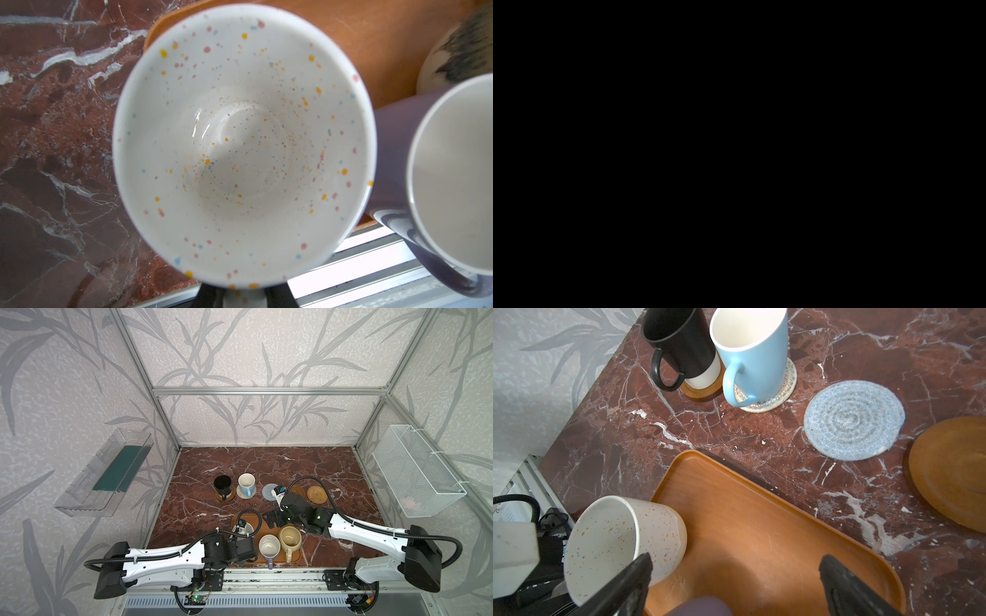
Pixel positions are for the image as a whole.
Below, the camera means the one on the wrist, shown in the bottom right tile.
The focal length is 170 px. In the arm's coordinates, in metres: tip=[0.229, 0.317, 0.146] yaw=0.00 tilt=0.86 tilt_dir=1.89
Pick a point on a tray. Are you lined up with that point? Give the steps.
Tray: at (746, 516)
Spot straight below the gripper: (768, 543)
Error right in the image ~ -0.027 m
Error up in the image ~ 0.030 m
Image right, in the arm's axes = (cos(yaw), sin(yaw)) = (cos(0.00), sin(0.00)) = (1.000, 0.000)
Image up, in the arm's axes = (-sin(yaw), cos(yaw)) = (0.000, 1.000)
Move = error right * image right + error up * image up = -0.027 * (1.000, 0.000) + 0.030 * (0.000, 1.000) = (-0.027, 0.030) m
Goal = tip + move = (0.229, 0.317) + (-0.027, 0.030) = (0.202, 0.347) m
Distance to move = sqrt((-0.027)**2 + 0.030**2) = 0.040 m
Lined up (within 0.02 m)? 0.040 >= 0.02, so no
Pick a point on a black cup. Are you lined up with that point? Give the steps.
Black cup: at (679, 331)
Spot straight below the gripper: (768, 543)
Error right in the image ~ -0.076 m
Error up in the image ~ 0.230 m
Image right, in the arm's axes = (cos(yaw), sin(yaw)) = (cos(0.00), sin(0.00)) = (1.000, 0.000)
Image up, in the arm's axes = (-sin(yaw), cos(yaw)) = (0.000, 1.000)
Move = error right * image right + error up * image up = -0.076 * (1.000, 0.000) + 0.230 * (0.000, 1.000) = (-0.076, 0.230) m
Goal = tip + move = (0.229, 0.317) + (-0.076, 0.230) = (0.153, 0.547) m
Distance to move = sqrt((-0.076)**2 + 0.230**2) = 0.242 m
Lined up (within 0.02 m)? 0.242 >= 0.02, so no
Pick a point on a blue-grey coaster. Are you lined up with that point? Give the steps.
Blue-grey coaster: at (852, 423)
Spot straight below the gripper: (768, 543)
Error right in the image ~ 0.114 m
Error up in the image ~ 0.131 m
Image right, in the arm's axes = (cos(yaw), sin(yaw)) = (cos(0.00), sin(0.00)) = (1.000, 0.000)
Image up, in the arm's axes = (-sin(yaw), cos(yaw)) = (0.000, 1.000)
Move = error right * image right + error up * image up = 0.114 * (1.000, 0.000) + 0.131 * (0.000, 1.000) = (0.114, 0.131) m
Goal = tip + move = (0.229, 0.317) + (0.114, 0.131) = (0.343, 0.448) m
Distance to move = sqrt(0.114**2 + 0.131**2) = 0.174 m
Lined up (within 0.02 m)? 0.174 >= 0.02, so no
